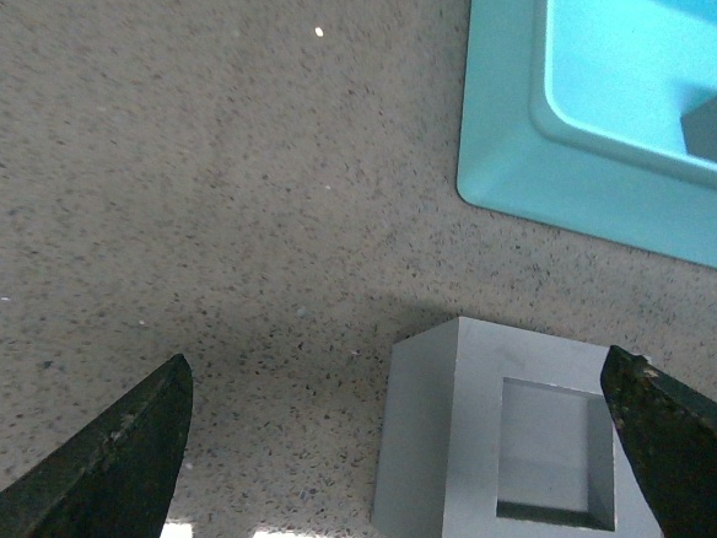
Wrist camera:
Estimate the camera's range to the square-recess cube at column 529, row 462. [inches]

About 7.7in.

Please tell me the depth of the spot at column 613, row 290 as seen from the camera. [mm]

About 314mm.

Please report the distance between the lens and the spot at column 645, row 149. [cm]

About 20.9cm.

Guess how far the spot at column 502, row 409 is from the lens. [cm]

About 19.9cm.

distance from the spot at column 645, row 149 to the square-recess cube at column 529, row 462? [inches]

About 5.5in.

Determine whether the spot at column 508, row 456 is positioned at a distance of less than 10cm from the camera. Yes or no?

No.

